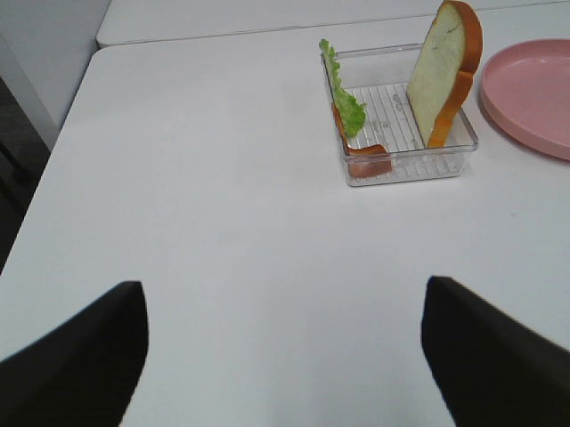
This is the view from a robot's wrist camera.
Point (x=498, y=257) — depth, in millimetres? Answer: roughly 405 millimetres
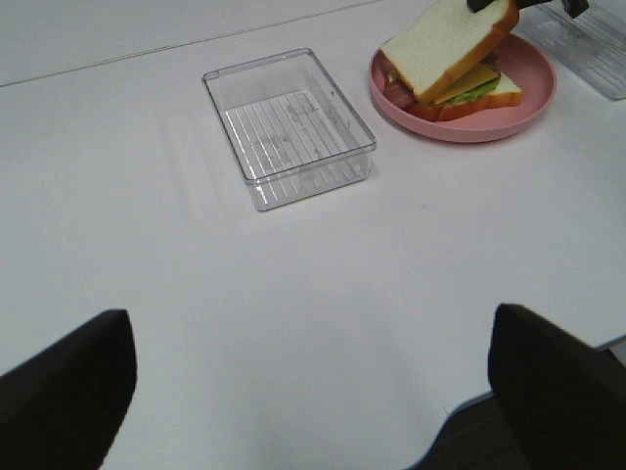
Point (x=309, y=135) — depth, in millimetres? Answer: roughly 546 millimetres
